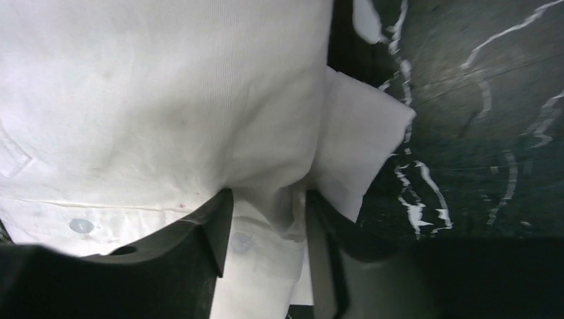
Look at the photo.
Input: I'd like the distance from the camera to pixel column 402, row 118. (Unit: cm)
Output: 12.4
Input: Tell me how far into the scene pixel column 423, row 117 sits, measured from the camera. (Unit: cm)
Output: 12.3
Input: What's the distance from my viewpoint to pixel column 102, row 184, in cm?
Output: 15.0
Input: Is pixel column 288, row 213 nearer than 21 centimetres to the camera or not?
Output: Yep.
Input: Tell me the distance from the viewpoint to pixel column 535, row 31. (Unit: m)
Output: 0.098
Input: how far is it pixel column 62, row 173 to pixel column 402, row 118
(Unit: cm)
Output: 16.3
